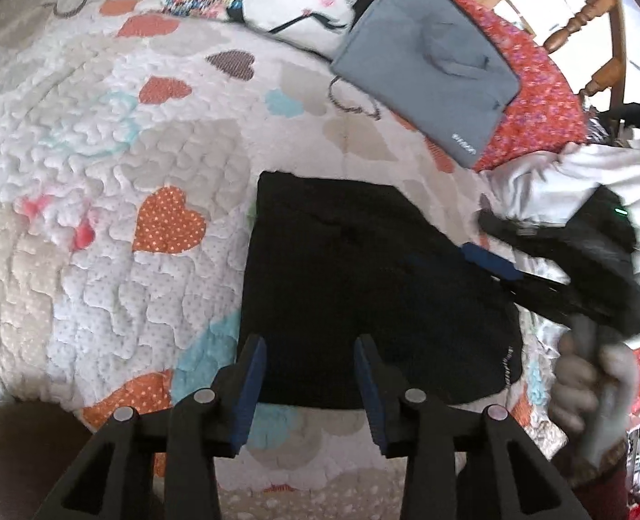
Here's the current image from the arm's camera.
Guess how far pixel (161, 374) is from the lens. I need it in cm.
13.7 cm
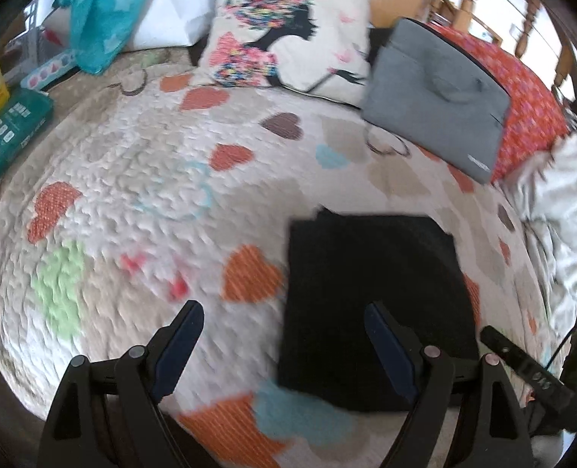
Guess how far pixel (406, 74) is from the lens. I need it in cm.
35.1 cm
